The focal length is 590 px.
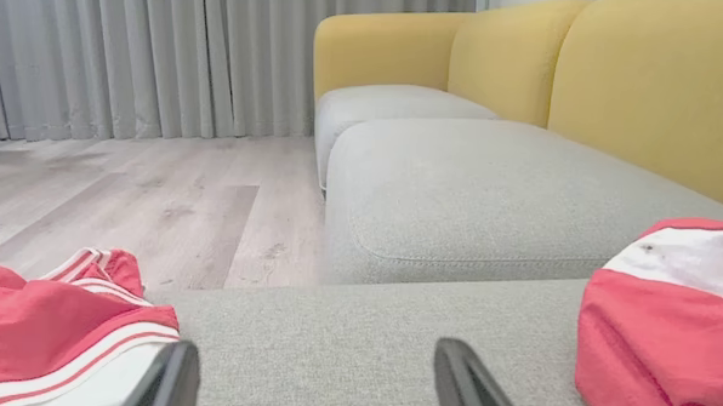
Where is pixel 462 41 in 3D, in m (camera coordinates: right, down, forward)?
(0.424, -0.672, 2.721)

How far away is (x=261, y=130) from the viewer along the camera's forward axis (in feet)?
12.632

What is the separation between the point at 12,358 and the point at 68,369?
1.13 inches

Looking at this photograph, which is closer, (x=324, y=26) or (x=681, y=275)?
(x=681, y=275)

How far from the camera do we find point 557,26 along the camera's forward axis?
1.777 metres

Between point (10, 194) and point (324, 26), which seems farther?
point (324, 26)

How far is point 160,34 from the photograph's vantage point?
367.4 cm

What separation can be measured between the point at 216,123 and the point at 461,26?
1.694 metres

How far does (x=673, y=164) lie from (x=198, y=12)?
10.313 ft

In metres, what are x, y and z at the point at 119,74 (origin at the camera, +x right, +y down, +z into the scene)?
(-1.484, -0.784, 3.700)

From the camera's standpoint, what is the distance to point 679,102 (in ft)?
3.728

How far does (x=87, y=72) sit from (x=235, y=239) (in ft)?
8.014

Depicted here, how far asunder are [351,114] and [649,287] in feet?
5.942

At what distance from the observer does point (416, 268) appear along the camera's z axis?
0.666m

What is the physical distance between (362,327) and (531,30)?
67.08 inches

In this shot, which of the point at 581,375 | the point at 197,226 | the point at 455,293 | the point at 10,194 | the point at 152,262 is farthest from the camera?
the point at 10,194

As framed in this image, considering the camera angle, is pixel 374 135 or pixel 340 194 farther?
pixel 374 135

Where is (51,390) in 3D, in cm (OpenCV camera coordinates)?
(-15.4, 9.2, 27.2)

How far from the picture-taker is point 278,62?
3.773 metres

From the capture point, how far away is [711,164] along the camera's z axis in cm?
102.1

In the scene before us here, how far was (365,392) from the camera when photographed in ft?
1.004

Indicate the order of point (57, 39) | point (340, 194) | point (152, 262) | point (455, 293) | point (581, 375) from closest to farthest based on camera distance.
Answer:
point (581, 375) → point (455, 293) → point (340, 194) → point (152, 262) → point (57, 39)

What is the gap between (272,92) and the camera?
3811mm
